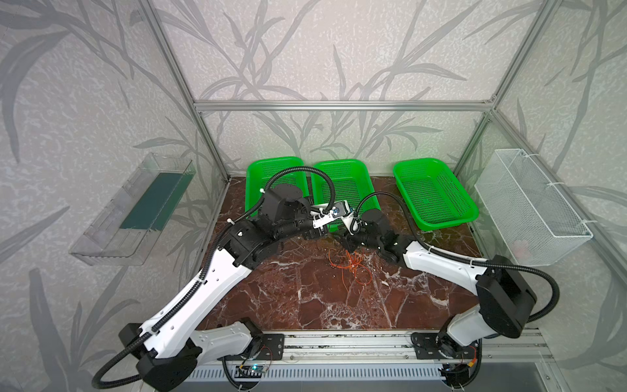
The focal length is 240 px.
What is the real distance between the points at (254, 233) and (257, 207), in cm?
5.7
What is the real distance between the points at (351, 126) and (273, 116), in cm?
34.2
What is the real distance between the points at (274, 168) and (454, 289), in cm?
93.5
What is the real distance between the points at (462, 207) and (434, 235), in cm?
18.0
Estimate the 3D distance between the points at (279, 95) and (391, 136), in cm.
52.7
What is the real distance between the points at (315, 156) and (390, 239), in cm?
65.7
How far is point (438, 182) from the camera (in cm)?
118.7
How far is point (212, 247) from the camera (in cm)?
42.9
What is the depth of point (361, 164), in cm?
117.8
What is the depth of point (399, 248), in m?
0.617
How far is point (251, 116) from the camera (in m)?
1.021
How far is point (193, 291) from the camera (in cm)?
40.1
